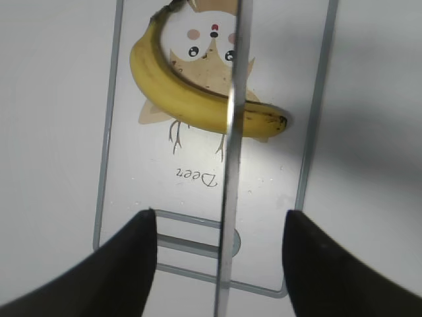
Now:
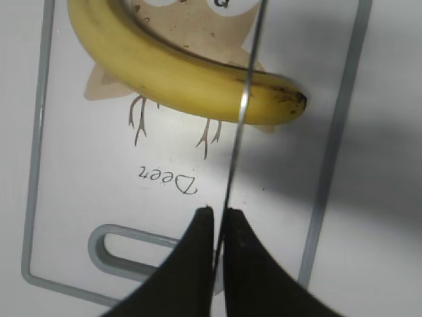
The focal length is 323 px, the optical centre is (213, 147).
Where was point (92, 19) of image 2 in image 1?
[148, 74]
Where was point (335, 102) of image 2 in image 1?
[308, 120]
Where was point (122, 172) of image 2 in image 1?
[164, 173]
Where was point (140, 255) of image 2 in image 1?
[177, 231]
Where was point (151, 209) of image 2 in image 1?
[185, 198]
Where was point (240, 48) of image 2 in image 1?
[243, 87]
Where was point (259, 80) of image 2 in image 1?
[255, 109]
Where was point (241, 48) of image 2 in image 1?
[244, 87]
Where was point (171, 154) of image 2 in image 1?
[198, 159]
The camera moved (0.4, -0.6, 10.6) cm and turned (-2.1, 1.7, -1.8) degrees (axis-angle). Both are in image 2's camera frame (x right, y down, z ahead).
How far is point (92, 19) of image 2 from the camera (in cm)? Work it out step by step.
Match in image 1: (148, 74)
Lens distortion: small
Corrected for the turn = (148, 74) rotated by (2.1, -1.7, 1.8) degrees = (140, 59)
Parallax in x = 140 - 92 = 48 px
Pixels from centre = 140 - 213 = -73 px
Depth = (focal length * move right - pixels from centre * move ahead) / parallax = (323 * 0.4 - (-73) * 10.6) / 48 = (129.2 - (-773.8)) / 48 = 903 / 48 = 18.8 cm
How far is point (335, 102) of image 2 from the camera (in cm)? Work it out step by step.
Match in image 1: (308, 120)
Lens distortion: small
Corrected for the turn = (308, 120) rotated by (2.1, -1.7, 1.8) degrees = (299, 111)
Parallax in x = 299 - 335 = -36 px
Pixels from centre = 299 - 213 = 86 px
Depth = (focal length * move right - pixels from centre * move ahead) / parallax = (323 * 0.4 - 86 * 10.6) / (-36) = (129.2 - 911.6) / (-36) = -782.4 / (-36) = 21.7 cm
